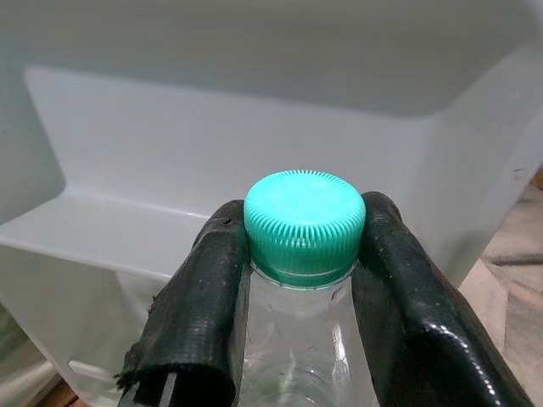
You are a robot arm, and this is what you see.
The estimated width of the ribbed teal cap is 2.7 centimetres.
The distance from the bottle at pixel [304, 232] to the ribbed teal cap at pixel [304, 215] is 0.5 centimetres.
